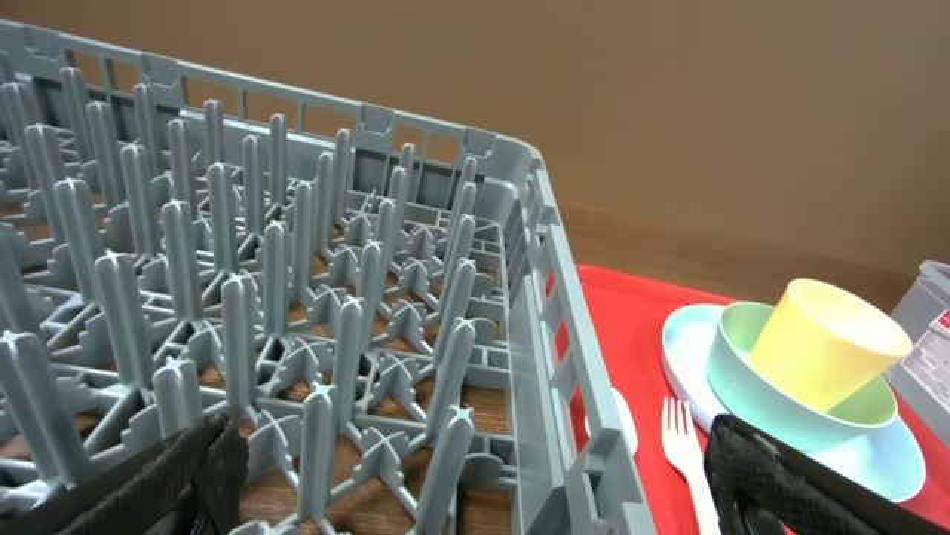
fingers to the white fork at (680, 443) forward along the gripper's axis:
15.7 cm.
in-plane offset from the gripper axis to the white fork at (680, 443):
13.3 cm to the right, then 16.1 cm down.
